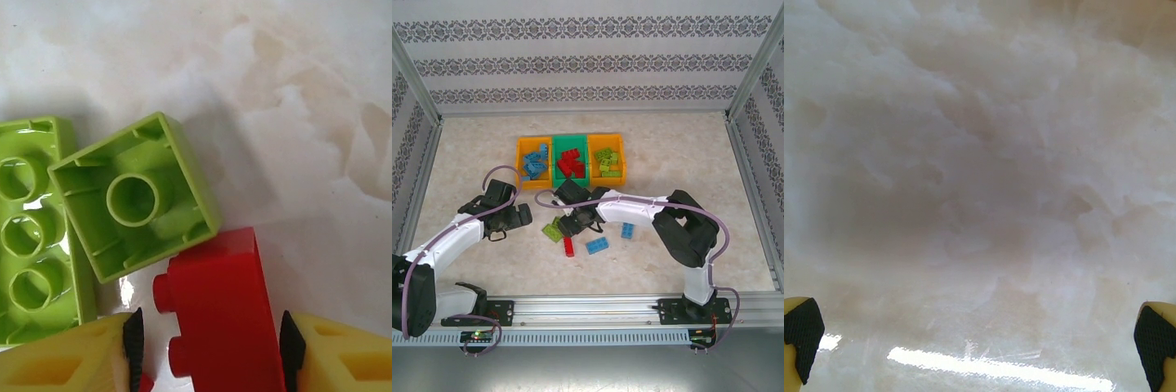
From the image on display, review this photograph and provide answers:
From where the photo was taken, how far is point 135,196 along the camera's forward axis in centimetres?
9.9

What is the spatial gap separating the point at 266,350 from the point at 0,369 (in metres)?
0.053

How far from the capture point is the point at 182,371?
3.39 inches

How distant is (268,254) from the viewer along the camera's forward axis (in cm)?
10.7

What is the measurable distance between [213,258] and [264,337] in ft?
0.068

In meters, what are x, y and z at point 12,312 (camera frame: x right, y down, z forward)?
(-0.056, 0.035, 0.112)

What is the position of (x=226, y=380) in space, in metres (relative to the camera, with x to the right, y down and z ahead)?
(0.007, 0.042, 0.084)

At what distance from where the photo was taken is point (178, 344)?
0.087 metres

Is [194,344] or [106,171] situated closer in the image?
[194,344]

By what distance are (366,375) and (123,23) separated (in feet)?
0.355

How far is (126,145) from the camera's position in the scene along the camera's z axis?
0.099 meters

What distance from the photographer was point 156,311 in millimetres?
114

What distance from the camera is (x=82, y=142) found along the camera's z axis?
112 millimetres

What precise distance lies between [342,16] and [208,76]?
40mm

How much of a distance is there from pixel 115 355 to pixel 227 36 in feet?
0.284

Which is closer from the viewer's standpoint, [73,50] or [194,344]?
[194,344]

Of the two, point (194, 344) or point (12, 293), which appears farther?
point (12, 293)

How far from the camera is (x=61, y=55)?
0.363ft

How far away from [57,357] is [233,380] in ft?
0.127

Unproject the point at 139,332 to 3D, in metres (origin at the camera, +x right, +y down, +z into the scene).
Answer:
(-0.014, 0.035, 0.094)

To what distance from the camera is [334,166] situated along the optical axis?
0.101 meters
